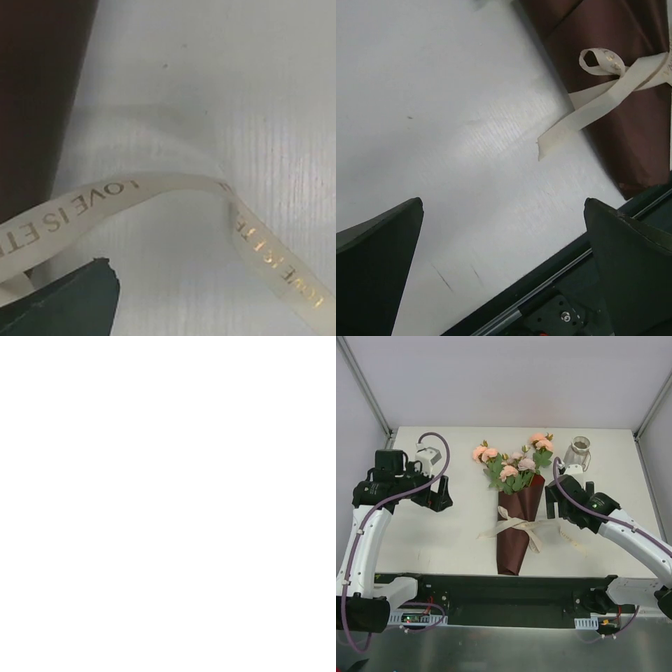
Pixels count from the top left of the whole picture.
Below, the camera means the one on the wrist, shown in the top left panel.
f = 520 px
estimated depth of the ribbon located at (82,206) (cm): 27
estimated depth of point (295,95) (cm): 31
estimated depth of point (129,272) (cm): 32
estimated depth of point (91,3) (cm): 27
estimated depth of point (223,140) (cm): 32
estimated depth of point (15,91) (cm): 25
